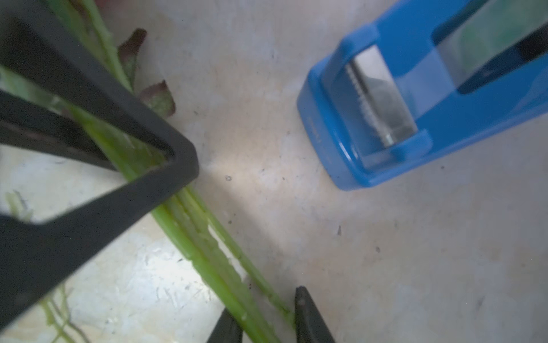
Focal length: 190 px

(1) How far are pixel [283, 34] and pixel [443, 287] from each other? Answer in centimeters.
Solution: The distance is about 12.4 centimetres.
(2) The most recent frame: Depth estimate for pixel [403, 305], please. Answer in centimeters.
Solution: Pixel [403, 305] sits about 8.5 centimetres away.
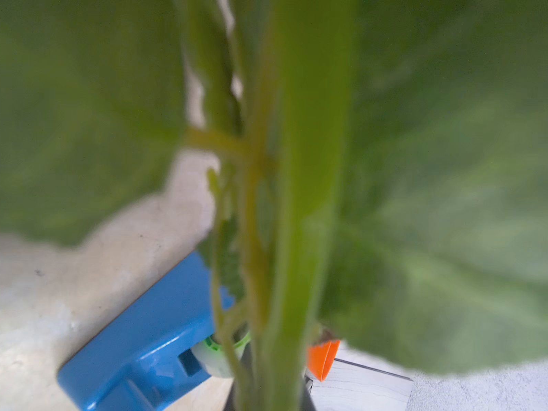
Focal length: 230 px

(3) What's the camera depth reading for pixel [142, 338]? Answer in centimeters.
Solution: Roughly 11.2 centimetres from the viewpoint.
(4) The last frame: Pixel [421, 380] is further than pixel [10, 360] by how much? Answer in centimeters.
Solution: 48.4 centimetres behind.
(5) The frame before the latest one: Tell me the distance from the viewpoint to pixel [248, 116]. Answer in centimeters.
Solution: About 8.3 centimetres from the camera.
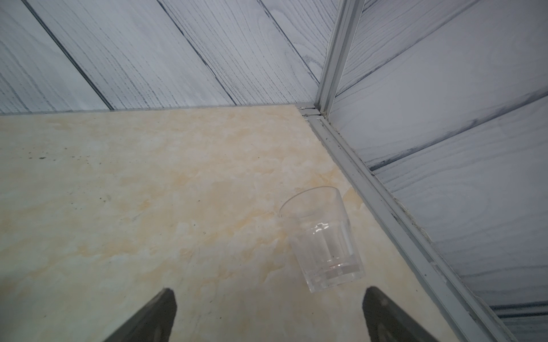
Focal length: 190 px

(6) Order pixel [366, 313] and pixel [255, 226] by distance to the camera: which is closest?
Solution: That's pixel [366, 313].
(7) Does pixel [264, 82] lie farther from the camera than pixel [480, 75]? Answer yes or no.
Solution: Yes
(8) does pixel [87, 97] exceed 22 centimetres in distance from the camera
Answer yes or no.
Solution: Yes
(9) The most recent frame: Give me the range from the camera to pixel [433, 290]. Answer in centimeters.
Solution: 20.1 centimetres.
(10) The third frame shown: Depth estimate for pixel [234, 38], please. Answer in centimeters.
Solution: Looks like 33.6 centimetres.
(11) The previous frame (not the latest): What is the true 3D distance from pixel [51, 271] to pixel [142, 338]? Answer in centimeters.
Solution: 5.3 centimetres
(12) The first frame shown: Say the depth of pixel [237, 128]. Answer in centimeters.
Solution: Pixel [237, 128] sits about 8.3 centimetres away.
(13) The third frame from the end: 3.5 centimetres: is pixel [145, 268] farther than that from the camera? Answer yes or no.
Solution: Yes
